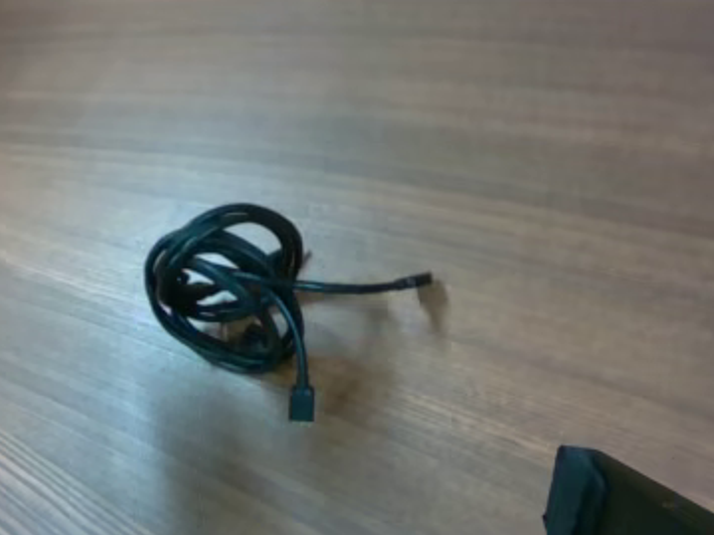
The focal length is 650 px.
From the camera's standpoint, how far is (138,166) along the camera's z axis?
0.550 meters

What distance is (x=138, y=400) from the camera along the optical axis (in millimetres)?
442

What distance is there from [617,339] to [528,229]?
0.084m

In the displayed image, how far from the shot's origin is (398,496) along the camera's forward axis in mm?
372

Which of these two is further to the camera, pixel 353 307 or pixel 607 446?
pixel 353 307

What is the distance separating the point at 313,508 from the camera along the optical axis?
0.380 m

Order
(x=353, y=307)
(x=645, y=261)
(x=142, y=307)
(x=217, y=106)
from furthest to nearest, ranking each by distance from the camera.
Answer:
(x=217, y=106) → (x=142, y=307) → (x=353, y=307) → (x=645, y=261)

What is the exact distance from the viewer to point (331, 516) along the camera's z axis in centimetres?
37.5

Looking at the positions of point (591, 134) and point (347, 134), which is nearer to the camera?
point (591, 134)

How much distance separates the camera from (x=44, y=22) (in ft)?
2.314

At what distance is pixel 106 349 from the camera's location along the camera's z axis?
0.470m

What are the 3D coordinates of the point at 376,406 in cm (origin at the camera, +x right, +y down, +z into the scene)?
(1.0, 8.3, 39.7)

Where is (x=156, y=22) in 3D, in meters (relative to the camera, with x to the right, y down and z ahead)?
(-0.208, -0.255, 0.637)

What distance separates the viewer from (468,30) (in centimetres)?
51.0

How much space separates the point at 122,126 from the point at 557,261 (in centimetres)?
40.1

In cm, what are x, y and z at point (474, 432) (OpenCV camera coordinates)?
(6.3, 9.1, 37.7)

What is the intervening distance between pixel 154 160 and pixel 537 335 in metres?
0.346

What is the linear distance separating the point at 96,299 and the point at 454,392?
287 mm

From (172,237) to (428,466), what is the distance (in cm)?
19.5

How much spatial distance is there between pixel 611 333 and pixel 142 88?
0.458m

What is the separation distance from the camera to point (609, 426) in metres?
0.361

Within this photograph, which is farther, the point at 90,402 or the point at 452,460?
the point at 90,402

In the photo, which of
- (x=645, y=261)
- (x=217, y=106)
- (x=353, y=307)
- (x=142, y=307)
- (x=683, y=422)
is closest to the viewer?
(x=683, y=422)
